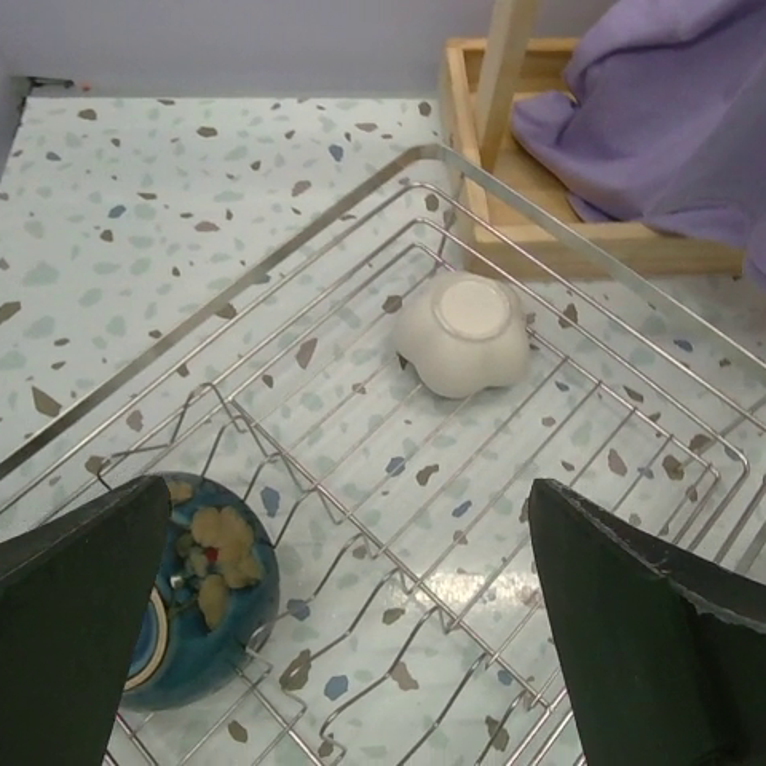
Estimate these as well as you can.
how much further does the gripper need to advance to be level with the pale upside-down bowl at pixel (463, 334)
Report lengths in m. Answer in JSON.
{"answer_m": 0.217}
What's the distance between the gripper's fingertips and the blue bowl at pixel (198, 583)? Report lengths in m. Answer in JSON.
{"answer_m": 0.171}
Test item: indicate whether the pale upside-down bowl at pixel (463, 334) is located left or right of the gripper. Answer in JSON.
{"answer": "right"}
